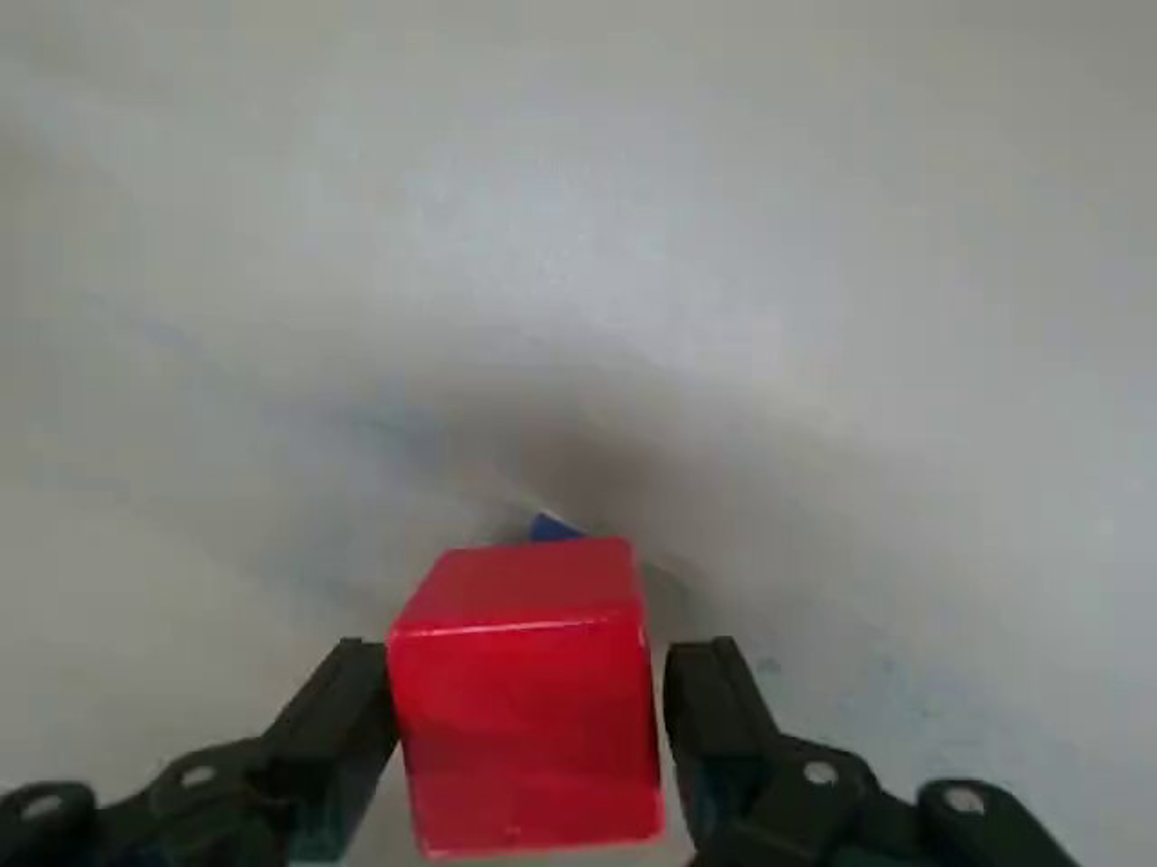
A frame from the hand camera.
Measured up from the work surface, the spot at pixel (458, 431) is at 0.0 centimetres.
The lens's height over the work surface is 22.7 centimetres.
